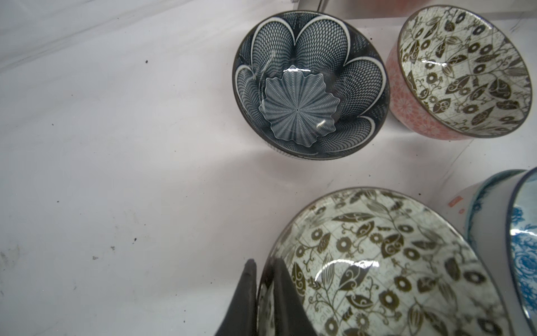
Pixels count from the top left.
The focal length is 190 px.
Q: To have my jaws aim straight at the leaf-patterned bowl at pixel (386,272), which way in my camera view: up or down?
A: down
